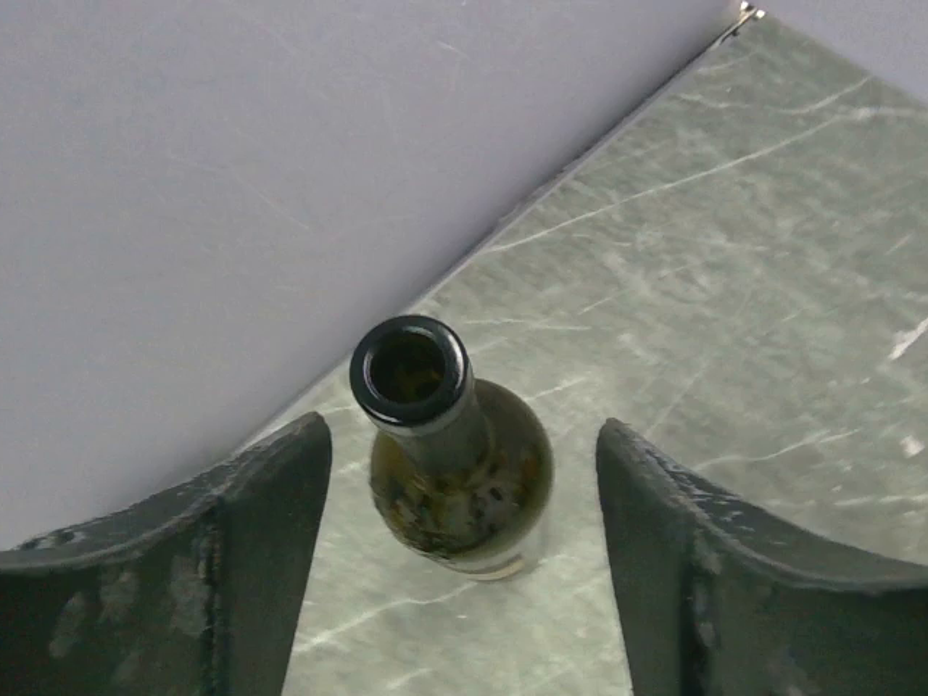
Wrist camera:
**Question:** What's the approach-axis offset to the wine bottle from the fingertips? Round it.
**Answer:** About 1 cm.

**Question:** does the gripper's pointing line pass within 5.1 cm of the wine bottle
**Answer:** No.

